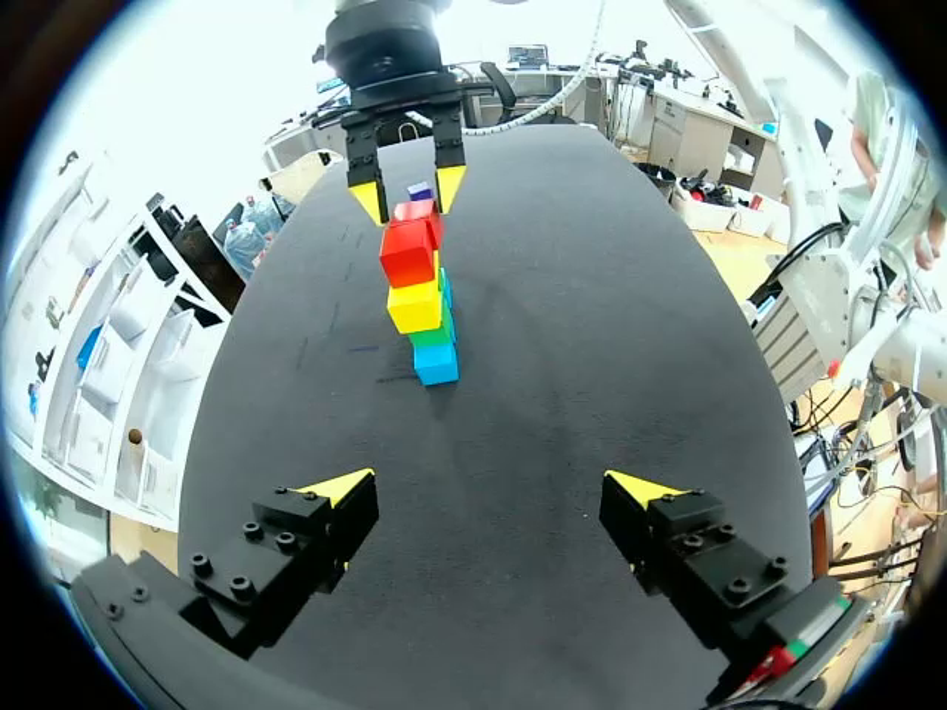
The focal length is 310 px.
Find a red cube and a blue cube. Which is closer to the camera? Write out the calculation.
Red cube: at (406, 258), depth ≈ 18.3 cm
Blue cube: at (435, 361), depth ≈ 24.1 cm
Compare the depths: 18.3 < 24.1
Answer: red cube
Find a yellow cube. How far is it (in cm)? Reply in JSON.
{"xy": [416, 306], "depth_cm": 19.7}
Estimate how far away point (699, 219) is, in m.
1.43
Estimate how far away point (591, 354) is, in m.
0.26
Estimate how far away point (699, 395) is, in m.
0.23
